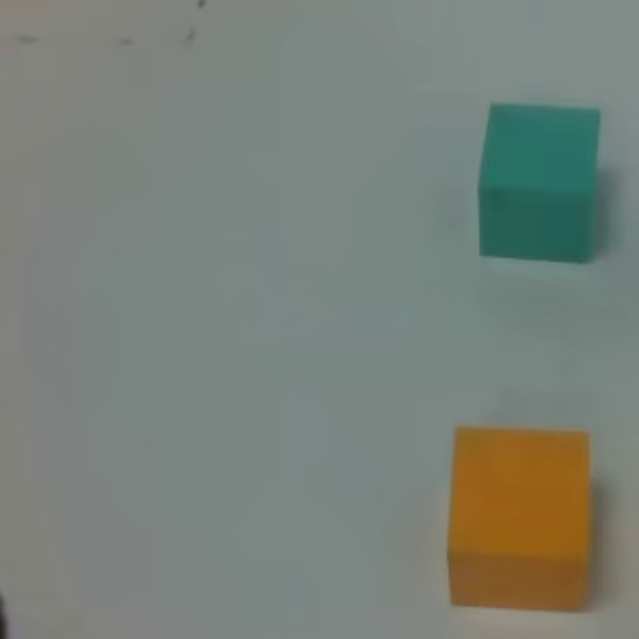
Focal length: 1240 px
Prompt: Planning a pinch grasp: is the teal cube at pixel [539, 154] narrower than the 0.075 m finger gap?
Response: yes

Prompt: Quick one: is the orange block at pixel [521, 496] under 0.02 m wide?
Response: no

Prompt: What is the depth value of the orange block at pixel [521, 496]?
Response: 0.357 m

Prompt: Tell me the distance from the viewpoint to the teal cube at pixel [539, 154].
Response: 0.437 m

